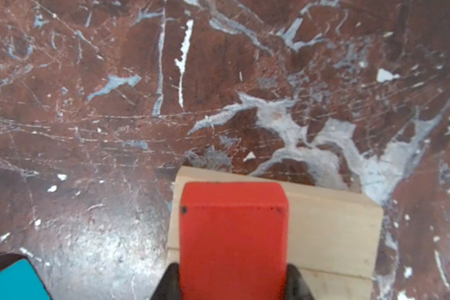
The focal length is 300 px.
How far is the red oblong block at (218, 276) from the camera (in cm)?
8.2
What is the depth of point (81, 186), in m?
0.122
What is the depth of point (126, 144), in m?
0.121
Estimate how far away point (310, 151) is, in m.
0.121
